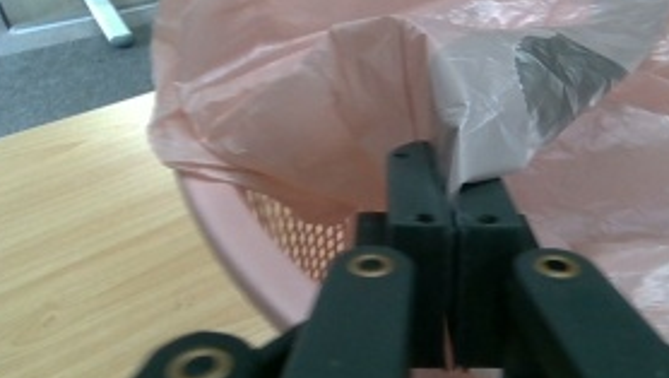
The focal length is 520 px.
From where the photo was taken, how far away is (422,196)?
3.68 inches

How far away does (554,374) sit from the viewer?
0.196 ft

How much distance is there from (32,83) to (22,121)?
0.155m

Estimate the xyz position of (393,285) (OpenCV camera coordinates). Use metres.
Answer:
(0.008, 0.013, 0.071)

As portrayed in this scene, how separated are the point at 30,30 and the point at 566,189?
178.3 cm

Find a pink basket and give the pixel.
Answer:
[292,237]

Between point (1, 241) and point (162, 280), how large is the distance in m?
0.126

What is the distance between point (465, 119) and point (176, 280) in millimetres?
350

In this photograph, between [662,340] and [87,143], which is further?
[87,143]

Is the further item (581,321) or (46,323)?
(46,323)

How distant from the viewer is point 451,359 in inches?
3.49

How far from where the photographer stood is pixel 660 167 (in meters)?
0.169

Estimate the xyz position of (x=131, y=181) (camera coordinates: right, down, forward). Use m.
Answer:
(-0.172, -0.006, 0.471)

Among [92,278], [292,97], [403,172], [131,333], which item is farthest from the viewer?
[92,278]

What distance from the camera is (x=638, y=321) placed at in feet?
0.197

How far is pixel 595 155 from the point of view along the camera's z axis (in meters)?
0.170

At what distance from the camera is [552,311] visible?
0.064m

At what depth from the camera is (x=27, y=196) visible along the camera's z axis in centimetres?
45.5
